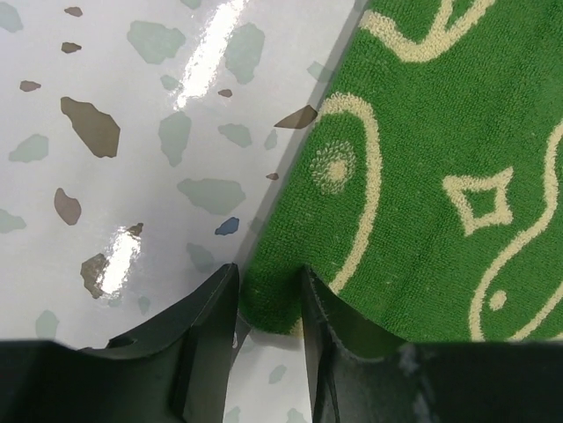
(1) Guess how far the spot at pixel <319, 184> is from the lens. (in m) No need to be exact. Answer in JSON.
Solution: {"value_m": 0.14}
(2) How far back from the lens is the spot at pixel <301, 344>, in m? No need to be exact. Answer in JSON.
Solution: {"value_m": 0.07}
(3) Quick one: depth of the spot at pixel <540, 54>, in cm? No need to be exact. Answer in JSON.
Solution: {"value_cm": 15}
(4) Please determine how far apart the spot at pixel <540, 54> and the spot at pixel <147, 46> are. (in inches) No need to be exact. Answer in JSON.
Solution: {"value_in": 7}
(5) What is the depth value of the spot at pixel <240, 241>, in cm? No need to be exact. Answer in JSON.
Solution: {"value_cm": 15}
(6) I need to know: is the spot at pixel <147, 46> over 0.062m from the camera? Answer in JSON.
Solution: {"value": true}
